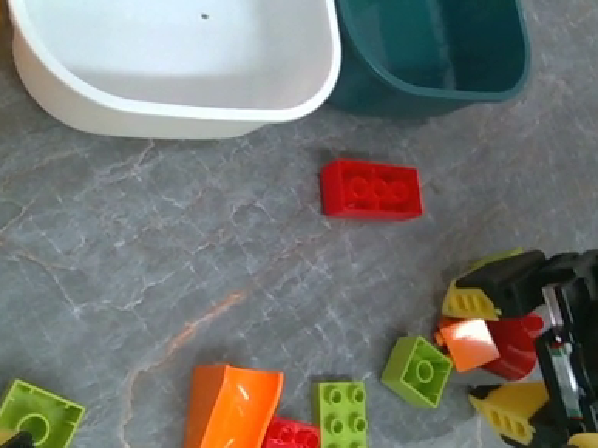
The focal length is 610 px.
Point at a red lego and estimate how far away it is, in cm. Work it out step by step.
Location: (362, 189)
Opposite edges: (370, 218), (373, 162)
Span in pixels = √((373 − 370)² + (218 − 162)²) = 56 px
Physical span ≈ 3.6 cm
Depth = focal length × physical span / span in pixels = 610 × 3.6 / 56 = 39.2 cm
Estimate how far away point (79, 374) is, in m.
0.283
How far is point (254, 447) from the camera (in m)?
0.296
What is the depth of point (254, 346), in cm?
33.3
